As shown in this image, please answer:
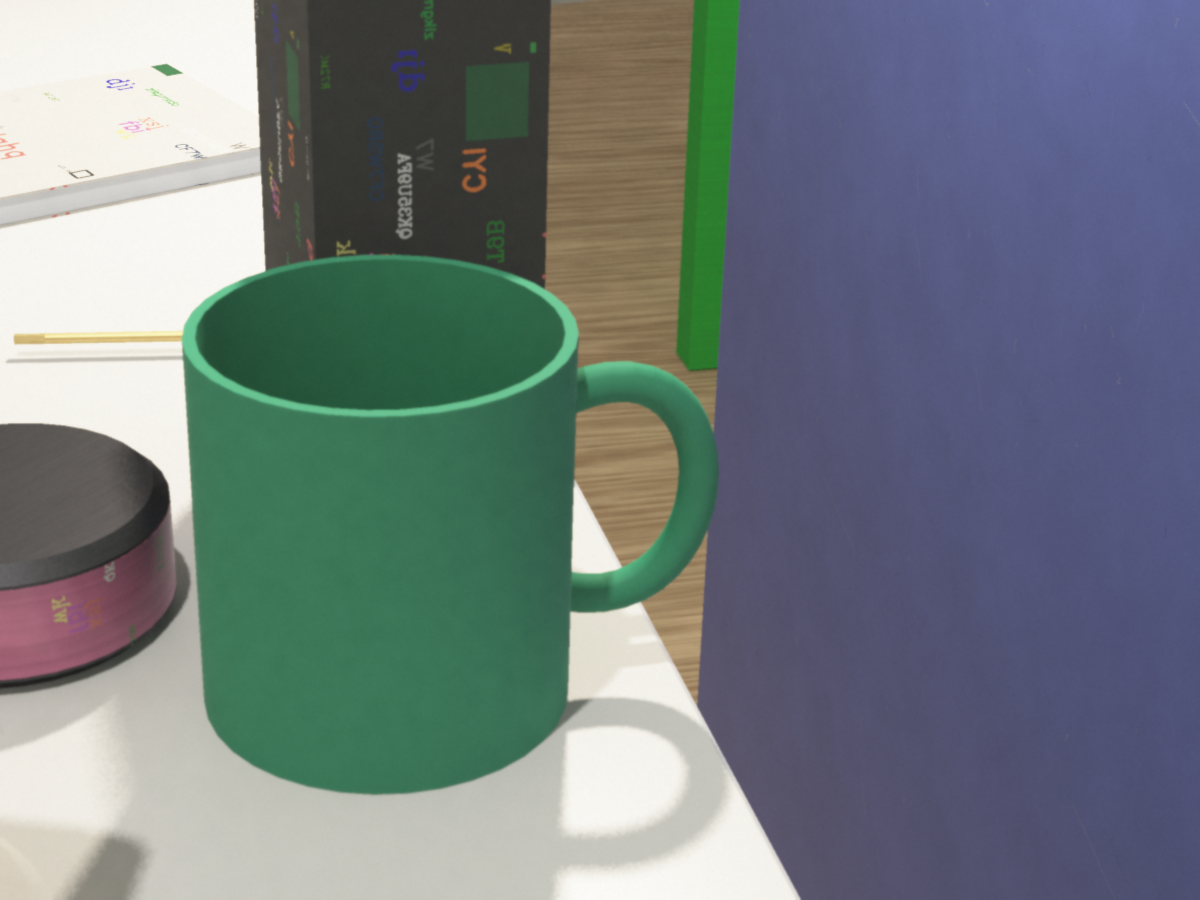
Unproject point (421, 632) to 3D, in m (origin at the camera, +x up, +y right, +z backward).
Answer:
(-0.041, -0.040, -0.486)

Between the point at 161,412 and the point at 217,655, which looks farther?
the point at 161,412

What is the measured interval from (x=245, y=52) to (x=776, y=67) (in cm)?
36.5

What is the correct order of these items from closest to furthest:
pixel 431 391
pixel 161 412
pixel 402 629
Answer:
pixel 402 629 < pixel 431 391 < pixel 161 412

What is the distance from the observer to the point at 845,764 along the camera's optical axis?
1253 millimetres

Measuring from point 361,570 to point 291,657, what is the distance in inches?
1.20

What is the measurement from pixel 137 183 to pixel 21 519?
0.318 metres

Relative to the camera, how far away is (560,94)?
3.158 meters

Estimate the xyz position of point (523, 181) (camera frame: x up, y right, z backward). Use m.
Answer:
(0.070, -0.020, -0.573)

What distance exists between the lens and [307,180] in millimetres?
563

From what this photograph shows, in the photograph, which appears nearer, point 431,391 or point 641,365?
point 641,365

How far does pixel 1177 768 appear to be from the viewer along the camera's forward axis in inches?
34.39

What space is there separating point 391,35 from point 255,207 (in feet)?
0.989

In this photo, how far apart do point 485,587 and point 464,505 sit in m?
0.023

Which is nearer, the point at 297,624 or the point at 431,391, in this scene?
the point at 297,624

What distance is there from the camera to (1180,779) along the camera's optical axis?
87.2 cm

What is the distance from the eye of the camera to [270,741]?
50.6 cm

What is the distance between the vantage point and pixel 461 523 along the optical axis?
1.567 ft

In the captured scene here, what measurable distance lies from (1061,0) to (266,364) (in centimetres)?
49.3

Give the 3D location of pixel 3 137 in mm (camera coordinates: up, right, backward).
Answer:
(123, -235, -861)

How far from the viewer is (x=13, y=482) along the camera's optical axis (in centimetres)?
56.0

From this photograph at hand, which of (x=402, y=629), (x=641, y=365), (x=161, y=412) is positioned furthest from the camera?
(x=161, y=412)

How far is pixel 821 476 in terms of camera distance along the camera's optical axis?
4.093 ft
